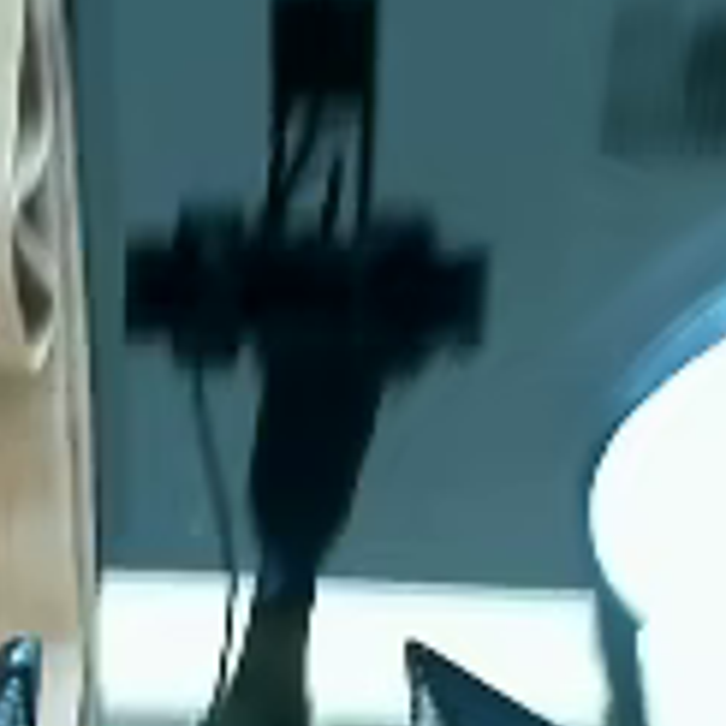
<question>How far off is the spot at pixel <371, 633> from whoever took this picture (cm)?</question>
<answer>31.9</answer>
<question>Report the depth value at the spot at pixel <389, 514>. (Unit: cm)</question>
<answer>31.3</answer>
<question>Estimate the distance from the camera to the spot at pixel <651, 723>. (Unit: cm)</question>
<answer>32.9</answer>
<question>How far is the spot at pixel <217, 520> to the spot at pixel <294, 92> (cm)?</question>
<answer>9.5</answer>
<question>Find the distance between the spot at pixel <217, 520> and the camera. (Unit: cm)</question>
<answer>31.0</answer>
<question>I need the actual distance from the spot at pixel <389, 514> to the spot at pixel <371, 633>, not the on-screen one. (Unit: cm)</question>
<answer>2.9</answer>
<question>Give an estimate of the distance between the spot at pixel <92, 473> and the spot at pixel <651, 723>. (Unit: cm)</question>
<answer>14.5</answer>
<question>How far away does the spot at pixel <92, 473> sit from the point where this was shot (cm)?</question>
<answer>30.3</answer>
